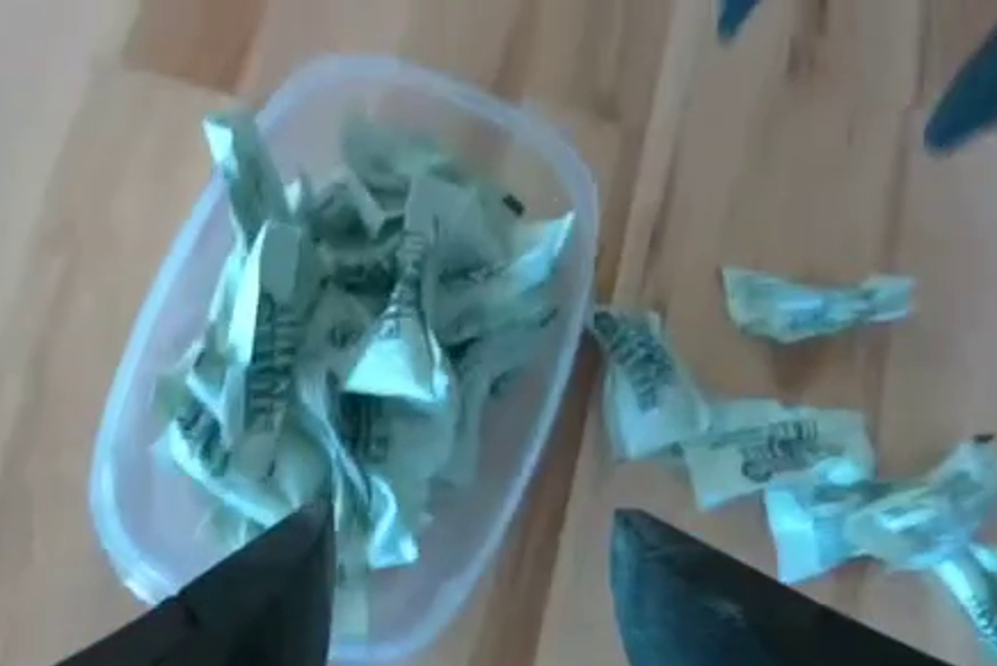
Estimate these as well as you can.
Query: distance left right from fingers to the container near (149, 504)? Answer in inches. No need to be exact.
Result: 3 in left.
Query: remaining end effector advance to the container near (149, 504)? Answer in inches. No need to be exact.
Result: ~3 in.
